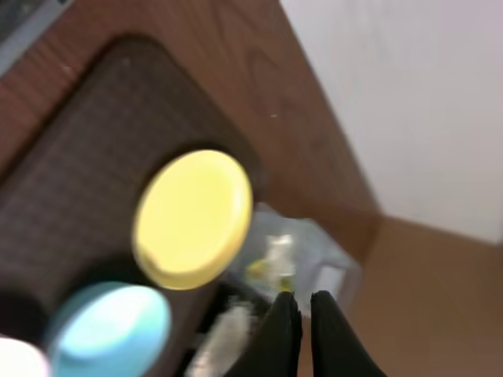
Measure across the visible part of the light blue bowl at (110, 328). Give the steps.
Actual size ≈ 12.5 cm
Edges: (50, 329), (169, 329)
Apparent size = 169 - 50 = 119 px
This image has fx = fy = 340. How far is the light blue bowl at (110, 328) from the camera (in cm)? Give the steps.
Depth = focal length × actual size / apparent size = 340 × 12.5 / 119 = 35.7 cm
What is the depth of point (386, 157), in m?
0.818
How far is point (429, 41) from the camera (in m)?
0.475
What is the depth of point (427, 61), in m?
0.509
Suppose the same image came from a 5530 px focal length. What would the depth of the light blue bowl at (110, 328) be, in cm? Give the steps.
Depth = focal length × actual size / apparent size = 5530 × 12.5 / 119 = 580.9 cm
